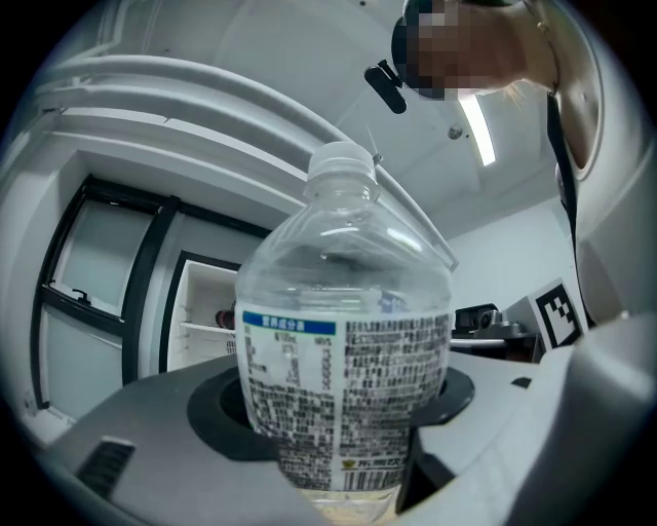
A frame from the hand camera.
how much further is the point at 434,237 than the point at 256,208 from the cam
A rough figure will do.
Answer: roughly 0.6 metres
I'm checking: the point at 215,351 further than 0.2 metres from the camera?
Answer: yes
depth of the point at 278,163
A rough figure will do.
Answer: roughly 0.9 metres
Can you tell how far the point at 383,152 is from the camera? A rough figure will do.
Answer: roughly 1.9 metres
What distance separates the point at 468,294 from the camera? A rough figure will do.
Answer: roughly 1.9 metres
